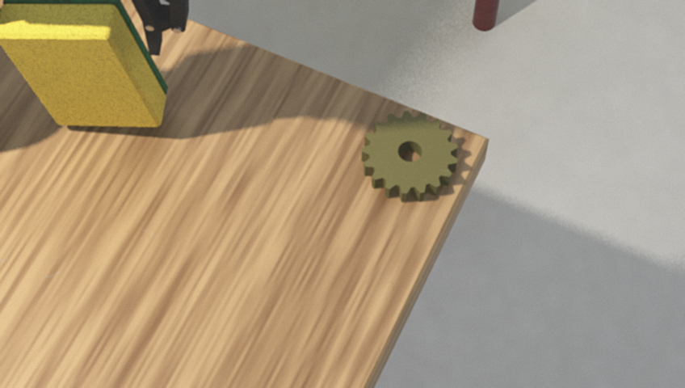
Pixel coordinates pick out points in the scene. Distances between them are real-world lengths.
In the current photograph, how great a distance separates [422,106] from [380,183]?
76.9cm

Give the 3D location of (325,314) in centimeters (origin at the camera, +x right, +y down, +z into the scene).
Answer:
(-1.0, 7.1, 82.9)

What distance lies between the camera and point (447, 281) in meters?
1.520

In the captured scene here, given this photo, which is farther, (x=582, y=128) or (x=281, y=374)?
(x=582, y=128)

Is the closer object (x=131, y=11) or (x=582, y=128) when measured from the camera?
(x=131, y=11)

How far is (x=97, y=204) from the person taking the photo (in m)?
0.862

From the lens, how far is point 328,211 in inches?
33.92

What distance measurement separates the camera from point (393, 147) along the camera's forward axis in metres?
0.870

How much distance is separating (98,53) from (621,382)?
2.765 ft

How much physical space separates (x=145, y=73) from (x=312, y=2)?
0.878 m

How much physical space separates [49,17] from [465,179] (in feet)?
0.883

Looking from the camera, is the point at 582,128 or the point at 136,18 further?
the point at 582,128

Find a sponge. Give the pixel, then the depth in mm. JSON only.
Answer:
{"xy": [84, 61], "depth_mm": 802}

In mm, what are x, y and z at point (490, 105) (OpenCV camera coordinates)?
(170, -102, 1627)

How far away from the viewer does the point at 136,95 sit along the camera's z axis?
2.731 feet

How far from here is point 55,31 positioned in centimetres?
78.2

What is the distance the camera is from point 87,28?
2.556 feet

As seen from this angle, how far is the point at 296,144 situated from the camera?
884 millimetres
